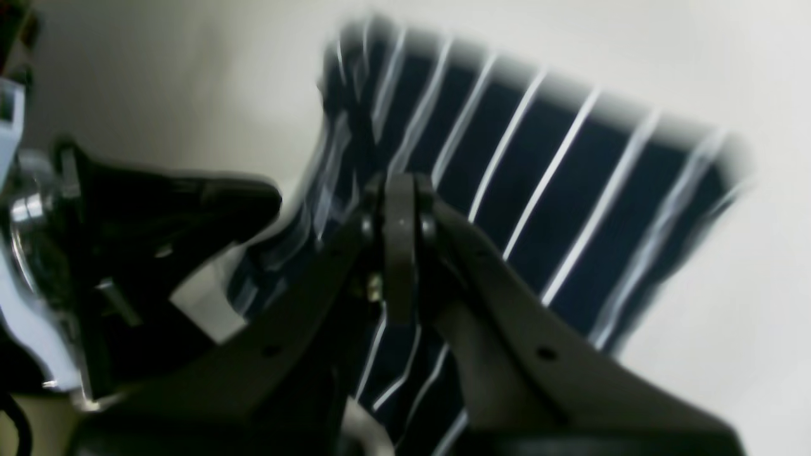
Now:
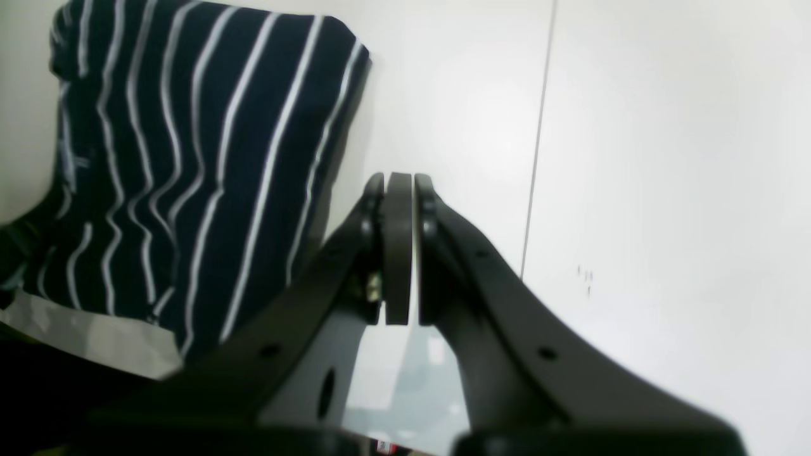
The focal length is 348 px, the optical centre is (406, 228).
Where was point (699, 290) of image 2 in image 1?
out of view
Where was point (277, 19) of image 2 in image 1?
[591, 121]
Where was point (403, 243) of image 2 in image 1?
moved
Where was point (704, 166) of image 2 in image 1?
out of view
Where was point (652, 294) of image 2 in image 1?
out of view
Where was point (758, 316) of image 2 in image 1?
out of view
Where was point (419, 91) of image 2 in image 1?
[751, 248]
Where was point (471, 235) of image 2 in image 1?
on the gripper
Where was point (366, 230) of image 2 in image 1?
on the gripper
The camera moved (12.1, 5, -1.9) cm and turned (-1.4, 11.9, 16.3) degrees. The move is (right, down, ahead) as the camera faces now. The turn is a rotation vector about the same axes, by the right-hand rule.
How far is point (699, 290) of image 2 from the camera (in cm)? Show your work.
Same point in image 1: out of view, so can't triangulate
Depth by eye ≈ 18.3 cm
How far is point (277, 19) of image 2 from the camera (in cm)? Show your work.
Same point in image 1: (591, 121)
Lens distortion: small
With the camera's turn undone = (591, 121) rotated by (1.4, -11.9, -16.3) degrees = (474, 85)
Shift in x = 474 - 277 = 197 px
Pixels from centre = 474 - 406 = 68 px
Depth = (focal length × move right - pixels from centre × move ahead) / shift = (348 × 12.1 - 68 × (-1.9)) / 197 = (4210.8 - (-129.2)) / 197 = 4340 / 197 = 22.0 cm
